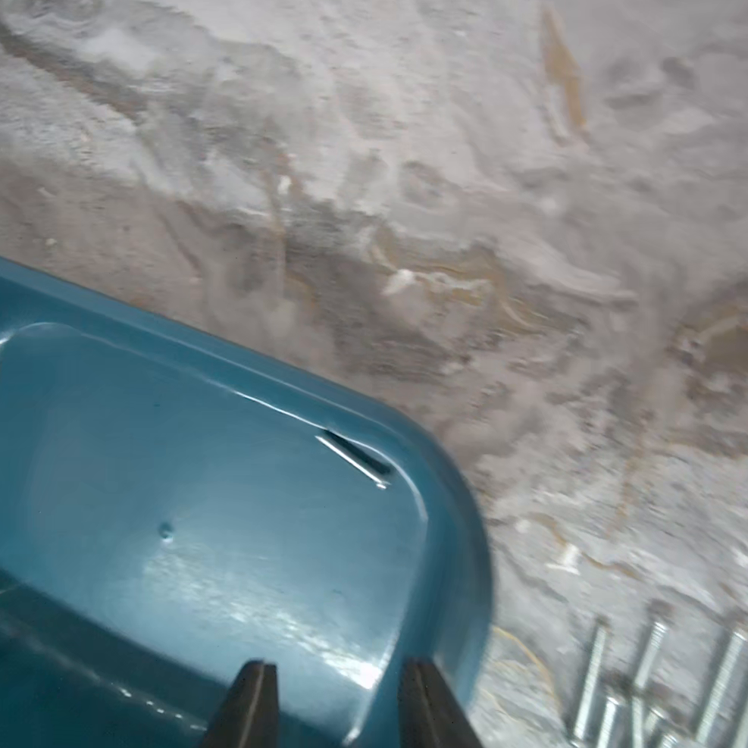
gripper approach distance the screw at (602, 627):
0.075 meters
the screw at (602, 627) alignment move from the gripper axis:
Right 0.095 meters / down 0.071 meters
